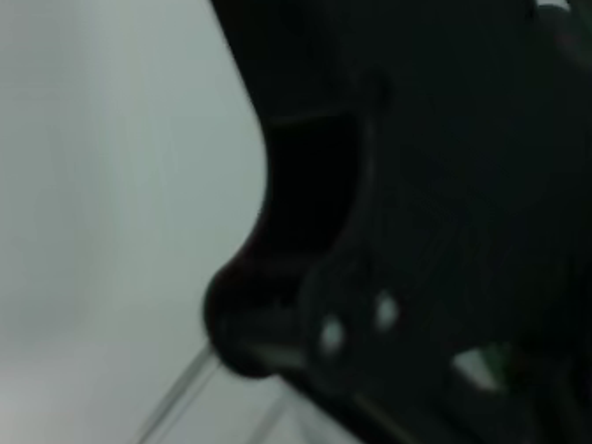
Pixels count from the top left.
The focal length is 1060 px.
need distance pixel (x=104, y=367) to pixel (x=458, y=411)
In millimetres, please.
Around 127 millimetres, point to point.
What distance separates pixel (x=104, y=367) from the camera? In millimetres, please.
I'd estimate 270 millimetres.
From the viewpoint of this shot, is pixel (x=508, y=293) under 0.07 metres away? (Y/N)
N
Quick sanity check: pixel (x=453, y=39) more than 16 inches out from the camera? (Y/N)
N
